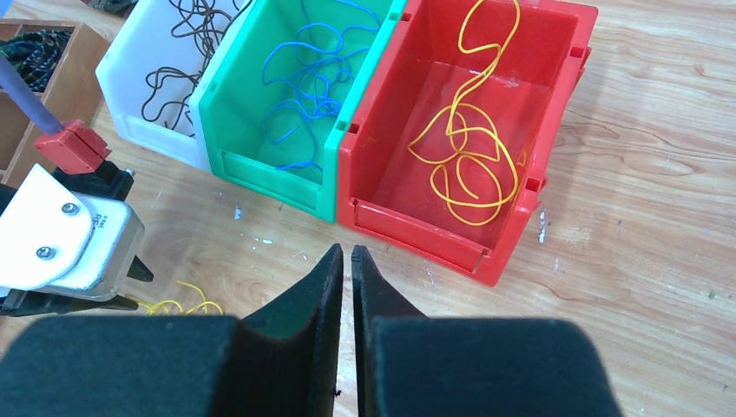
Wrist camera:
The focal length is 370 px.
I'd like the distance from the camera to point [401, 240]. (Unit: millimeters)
That's 261 millimeters.
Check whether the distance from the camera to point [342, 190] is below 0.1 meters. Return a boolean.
false
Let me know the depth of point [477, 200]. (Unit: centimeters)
28.6 centimeters.
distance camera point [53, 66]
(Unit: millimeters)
Roughly 382 millimeters from the viewpoint.
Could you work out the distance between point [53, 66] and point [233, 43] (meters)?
Best guess: 0.241 meters.
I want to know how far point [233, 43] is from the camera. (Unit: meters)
Point [233, 43] sits about 0.286 meters away.
